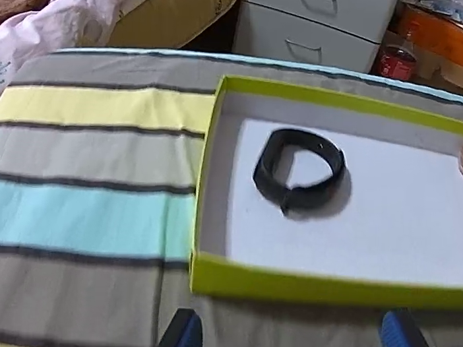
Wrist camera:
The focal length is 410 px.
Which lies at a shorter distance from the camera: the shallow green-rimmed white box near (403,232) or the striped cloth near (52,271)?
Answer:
the striped cloth
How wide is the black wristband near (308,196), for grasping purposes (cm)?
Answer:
5.1 cm
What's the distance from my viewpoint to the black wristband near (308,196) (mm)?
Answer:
236 mm
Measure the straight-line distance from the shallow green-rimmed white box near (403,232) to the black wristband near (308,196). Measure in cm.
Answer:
6.9 cm
